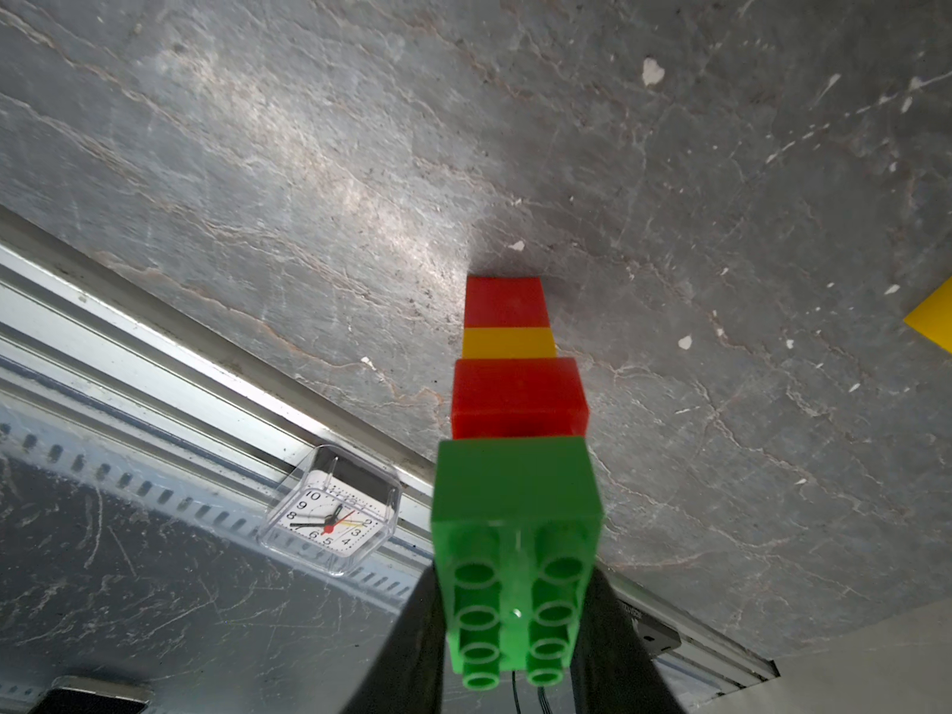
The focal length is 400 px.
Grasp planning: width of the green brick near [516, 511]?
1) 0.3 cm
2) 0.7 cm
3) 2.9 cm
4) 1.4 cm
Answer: 3) 2.9 cm
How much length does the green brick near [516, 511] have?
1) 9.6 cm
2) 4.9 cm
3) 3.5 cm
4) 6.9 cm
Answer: 2) 4.9 cm
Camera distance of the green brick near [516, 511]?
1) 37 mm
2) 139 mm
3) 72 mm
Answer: 3) 72 mm
